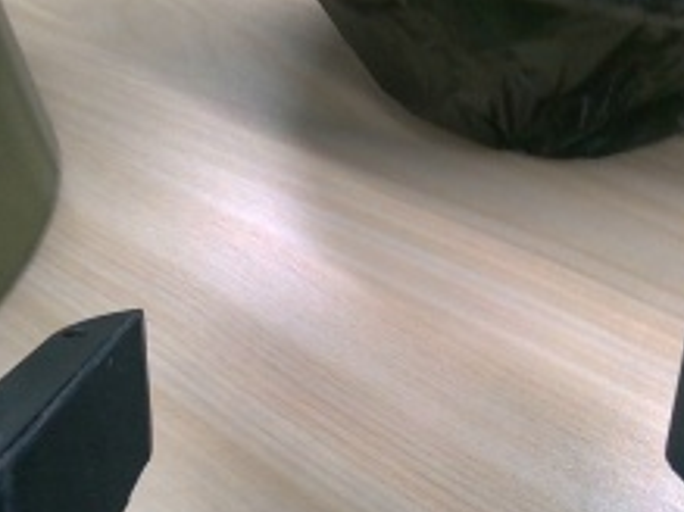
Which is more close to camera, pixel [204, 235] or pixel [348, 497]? Pixel [348, 497].
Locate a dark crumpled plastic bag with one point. [557, 29]
